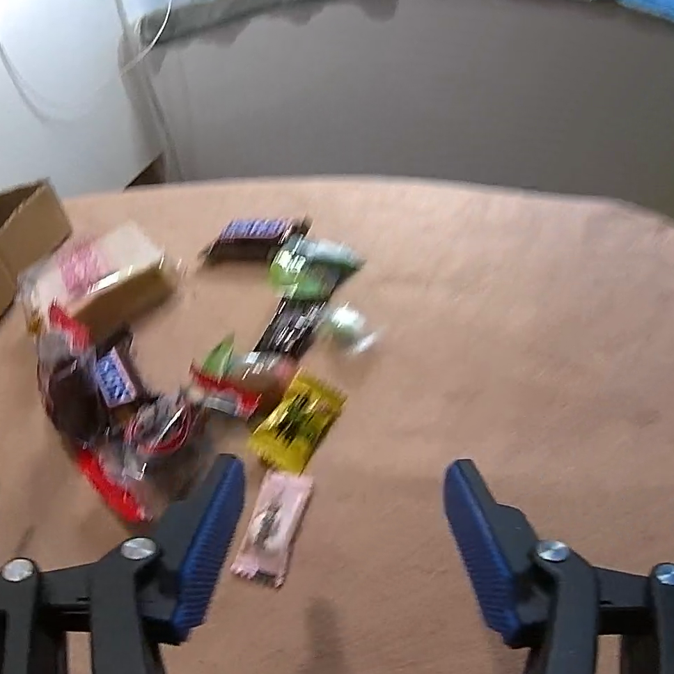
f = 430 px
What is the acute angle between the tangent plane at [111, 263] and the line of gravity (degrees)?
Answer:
roughly 81 deg
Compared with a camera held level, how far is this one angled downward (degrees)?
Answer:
roughly 48 deg
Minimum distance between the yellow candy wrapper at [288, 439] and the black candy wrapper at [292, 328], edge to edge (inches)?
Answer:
roughly 0.9 inches
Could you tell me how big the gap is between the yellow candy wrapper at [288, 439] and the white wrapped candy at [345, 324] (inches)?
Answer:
roughly 1.1 inches
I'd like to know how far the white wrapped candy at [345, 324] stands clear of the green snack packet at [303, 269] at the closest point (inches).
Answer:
roughly 0.3 inches
